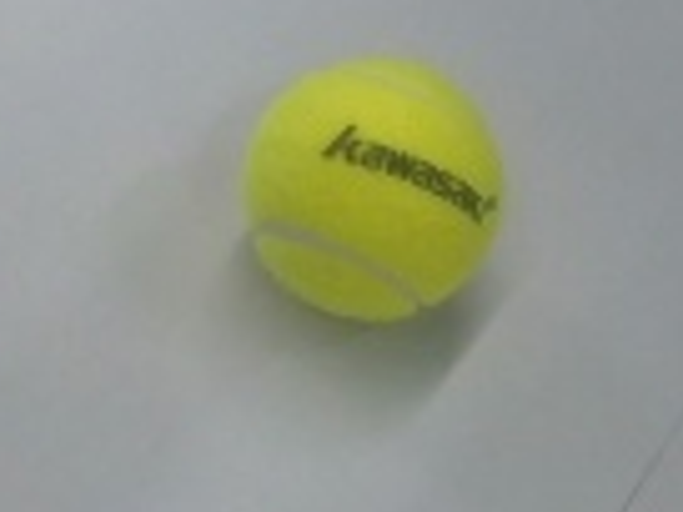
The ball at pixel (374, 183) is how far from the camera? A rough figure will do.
Around 0.25 meters
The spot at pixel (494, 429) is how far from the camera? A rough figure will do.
Around 0.29 meters
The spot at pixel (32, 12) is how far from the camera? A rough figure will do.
Around 0.34 meters
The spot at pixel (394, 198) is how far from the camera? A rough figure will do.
Around 0.25 meters
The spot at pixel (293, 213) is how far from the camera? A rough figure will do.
Around 0.26 meters
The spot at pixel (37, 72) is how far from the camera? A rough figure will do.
Around 0.33 meters
